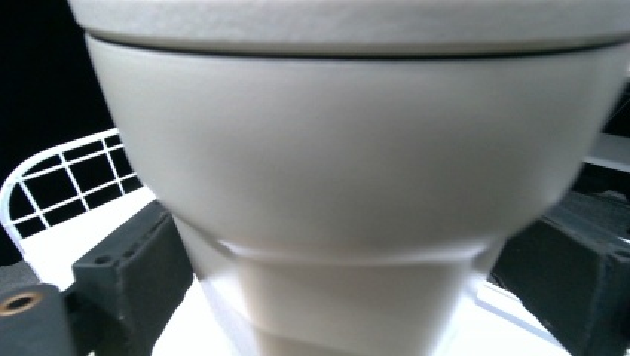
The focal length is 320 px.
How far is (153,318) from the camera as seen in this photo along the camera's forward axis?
0.236 ft

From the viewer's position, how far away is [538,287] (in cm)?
7.4

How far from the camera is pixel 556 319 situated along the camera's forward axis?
71 millimetres

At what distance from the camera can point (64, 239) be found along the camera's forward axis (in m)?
0.22

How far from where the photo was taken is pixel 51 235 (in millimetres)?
219

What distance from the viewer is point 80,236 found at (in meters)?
0.22

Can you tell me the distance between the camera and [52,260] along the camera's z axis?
7.97 inches

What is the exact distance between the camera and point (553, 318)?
7.2cm
